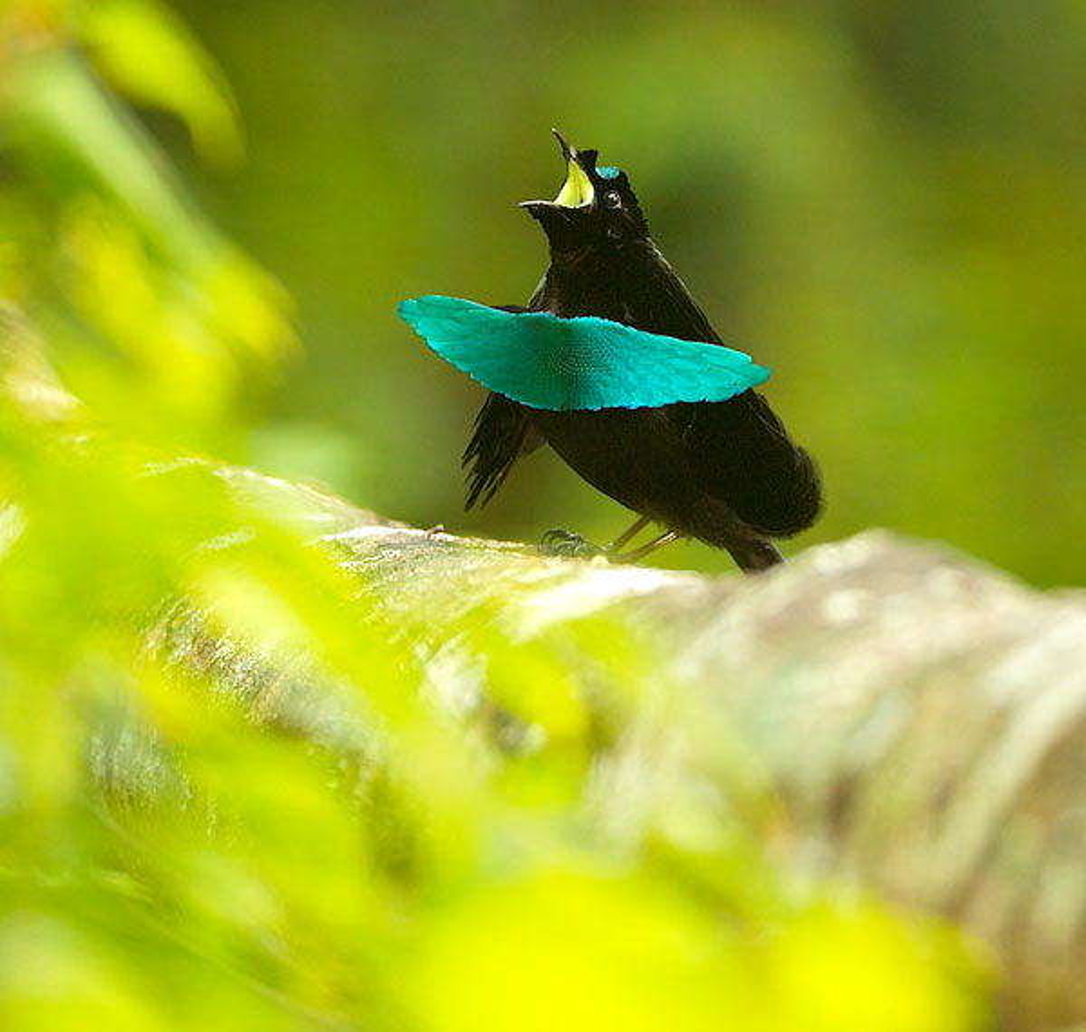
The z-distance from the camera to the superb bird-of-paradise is 111.8 cm.
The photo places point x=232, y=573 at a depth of 69.3 cm.
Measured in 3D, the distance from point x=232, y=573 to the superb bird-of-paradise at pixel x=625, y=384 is 44.8 cm.
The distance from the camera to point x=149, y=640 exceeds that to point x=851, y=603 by 18.8 cm.
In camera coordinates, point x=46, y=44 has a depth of 123.7 cm.
